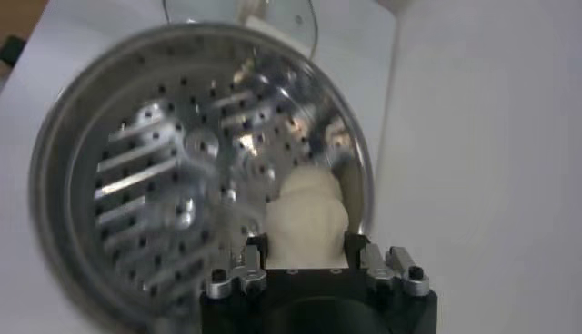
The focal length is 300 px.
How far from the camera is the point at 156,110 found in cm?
31.7

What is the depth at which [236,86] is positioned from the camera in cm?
35.7

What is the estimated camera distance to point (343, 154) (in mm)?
338

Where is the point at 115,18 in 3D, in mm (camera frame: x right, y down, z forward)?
(-272, -231, 453)

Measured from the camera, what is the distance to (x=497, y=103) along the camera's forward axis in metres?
0.41

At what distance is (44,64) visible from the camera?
1.336 feet

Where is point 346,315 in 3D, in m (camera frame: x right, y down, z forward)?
(0.022, 0.061, 0.126)

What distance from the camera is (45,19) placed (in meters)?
0.42

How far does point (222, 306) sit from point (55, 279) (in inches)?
5.78

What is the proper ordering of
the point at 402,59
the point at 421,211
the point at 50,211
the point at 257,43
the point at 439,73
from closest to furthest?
the point at 50,211, the point at 257,43, the point at 421,211, the point at 439,73, the point at 402,59

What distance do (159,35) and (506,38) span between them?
1.508 ft

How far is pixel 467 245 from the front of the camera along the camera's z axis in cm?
38.7

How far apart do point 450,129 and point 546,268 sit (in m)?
0.23

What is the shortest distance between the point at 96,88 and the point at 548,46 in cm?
50.9

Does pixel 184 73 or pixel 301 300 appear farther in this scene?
pixel 184 73

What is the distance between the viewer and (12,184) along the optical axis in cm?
37.1

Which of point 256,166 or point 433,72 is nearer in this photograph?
point 256,166

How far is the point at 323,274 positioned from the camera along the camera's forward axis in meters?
0.16

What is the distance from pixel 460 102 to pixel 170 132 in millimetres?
420

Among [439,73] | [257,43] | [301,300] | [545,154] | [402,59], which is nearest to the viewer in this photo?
[301,300]

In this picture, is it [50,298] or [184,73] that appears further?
[50,298]

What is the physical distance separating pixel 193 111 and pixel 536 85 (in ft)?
1.37

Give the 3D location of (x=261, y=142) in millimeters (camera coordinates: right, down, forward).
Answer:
(-39, -33, 358)
